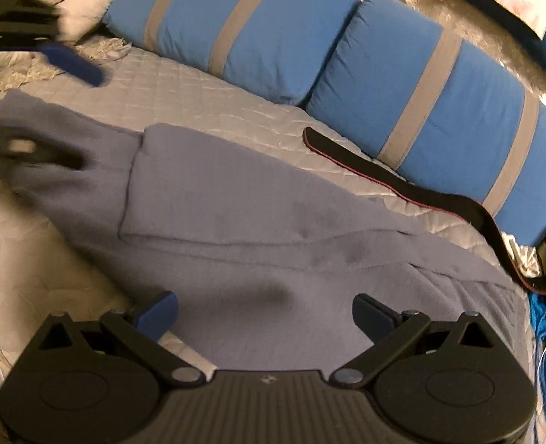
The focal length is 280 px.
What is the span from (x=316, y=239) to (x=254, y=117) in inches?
10.31

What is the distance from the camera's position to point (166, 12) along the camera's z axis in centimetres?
46.0

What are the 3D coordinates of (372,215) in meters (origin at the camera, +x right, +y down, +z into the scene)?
(0.105, -0.007, 0.281)

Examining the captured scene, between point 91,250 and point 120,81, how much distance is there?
40.0 centimetres

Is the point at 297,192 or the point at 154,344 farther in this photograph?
the point at 297,192

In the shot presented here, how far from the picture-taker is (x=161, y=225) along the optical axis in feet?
0.659

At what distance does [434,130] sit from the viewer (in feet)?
1.336

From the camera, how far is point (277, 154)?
0.369 metres

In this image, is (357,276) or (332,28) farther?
(332,28)

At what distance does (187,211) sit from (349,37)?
1.466 feet

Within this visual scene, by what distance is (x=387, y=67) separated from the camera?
16.03 inches

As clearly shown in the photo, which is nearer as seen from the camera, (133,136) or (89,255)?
(89,255)

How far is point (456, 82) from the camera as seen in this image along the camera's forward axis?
0.368 meters

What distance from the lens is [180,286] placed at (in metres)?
0.173

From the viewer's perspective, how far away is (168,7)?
1.487 feet

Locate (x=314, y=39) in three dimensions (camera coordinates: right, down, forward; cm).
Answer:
(8.2, -35.4, 44.6)

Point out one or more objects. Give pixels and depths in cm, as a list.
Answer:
- quilted bed (201, 96): 43.7 cm
- garment (231, 215): 23.0 cm
- blue striped cushions (417, 88): 39.8 cm
- black belt (396, 184): 41.6 cm

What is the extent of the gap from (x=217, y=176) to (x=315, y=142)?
0.224 meters
